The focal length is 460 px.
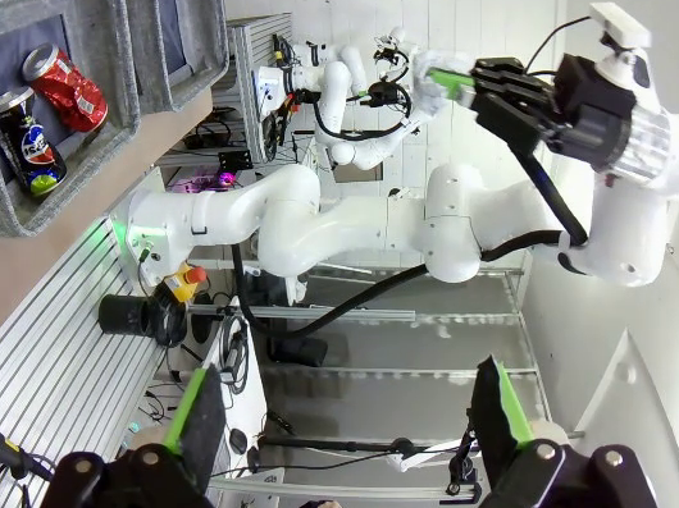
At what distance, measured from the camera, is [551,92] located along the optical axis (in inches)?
14.12

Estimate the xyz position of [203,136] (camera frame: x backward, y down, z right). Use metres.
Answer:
(-2.305, -0.619, -0.712)

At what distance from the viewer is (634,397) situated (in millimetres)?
2072

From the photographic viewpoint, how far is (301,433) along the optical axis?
3.041m

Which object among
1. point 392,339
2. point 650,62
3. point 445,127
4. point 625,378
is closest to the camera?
point 650,62

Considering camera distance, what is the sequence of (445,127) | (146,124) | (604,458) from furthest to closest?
1. (445,127)
2. (146,124)
3. (604,458)

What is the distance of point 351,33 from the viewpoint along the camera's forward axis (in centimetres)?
313.5

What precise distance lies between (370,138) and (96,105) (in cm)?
135.3

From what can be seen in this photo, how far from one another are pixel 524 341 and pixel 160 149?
3573 mm

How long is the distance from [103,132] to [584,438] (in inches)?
122.55

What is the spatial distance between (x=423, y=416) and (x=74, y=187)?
10.200 ft

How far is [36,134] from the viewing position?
0.387m

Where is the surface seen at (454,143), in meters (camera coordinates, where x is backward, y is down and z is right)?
(-3.484, -0.859, 0.899)

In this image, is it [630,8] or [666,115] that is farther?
[630,8]

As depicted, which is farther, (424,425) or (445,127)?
(445,127)

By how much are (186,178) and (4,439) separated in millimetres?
2284

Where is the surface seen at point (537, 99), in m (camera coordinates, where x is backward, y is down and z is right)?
(-0.344, -0.127, 0.164)

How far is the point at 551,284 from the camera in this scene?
132.34 inches

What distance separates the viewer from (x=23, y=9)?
37.1 centimetres

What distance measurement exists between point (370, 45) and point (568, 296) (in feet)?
7.557

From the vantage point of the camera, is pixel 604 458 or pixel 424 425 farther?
pixel 424 425

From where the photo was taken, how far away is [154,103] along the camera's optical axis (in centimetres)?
63.9

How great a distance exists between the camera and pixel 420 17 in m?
3.012
